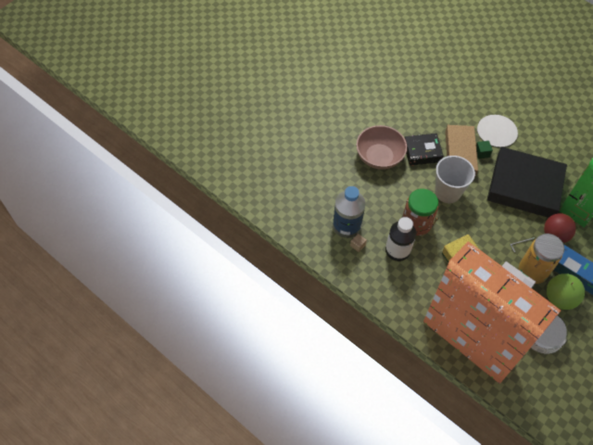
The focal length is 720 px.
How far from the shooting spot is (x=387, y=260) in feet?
5.182

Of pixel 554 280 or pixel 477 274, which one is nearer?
pixel 477 274

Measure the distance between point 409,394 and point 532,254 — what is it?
55.2 cm

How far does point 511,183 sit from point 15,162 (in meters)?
1.226

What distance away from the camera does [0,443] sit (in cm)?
218.7

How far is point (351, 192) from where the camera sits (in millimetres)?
1501

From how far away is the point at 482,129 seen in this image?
1761mm

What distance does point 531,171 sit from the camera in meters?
1.660

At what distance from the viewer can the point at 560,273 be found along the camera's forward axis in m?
1.565

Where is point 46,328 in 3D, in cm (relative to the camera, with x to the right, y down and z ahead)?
(-82.9, 35.2, 237.5)

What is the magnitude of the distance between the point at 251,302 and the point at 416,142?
670mm

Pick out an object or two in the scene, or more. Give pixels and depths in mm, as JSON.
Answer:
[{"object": "cube", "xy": [484, 149], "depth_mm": 1698}, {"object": "box", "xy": [487, 312], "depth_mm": 1289}]

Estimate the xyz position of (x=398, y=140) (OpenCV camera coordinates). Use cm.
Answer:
(24.5, -19.6, 171.2)

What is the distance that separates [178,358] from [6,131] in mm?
881

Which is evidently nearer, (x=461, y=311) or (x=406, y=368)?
(x=461, y=311)

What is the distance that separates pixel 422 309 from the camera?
4.996 ft

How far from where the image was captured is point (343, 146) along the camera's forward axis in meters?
1.735

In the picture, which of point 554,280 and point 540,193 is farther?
point 540,193
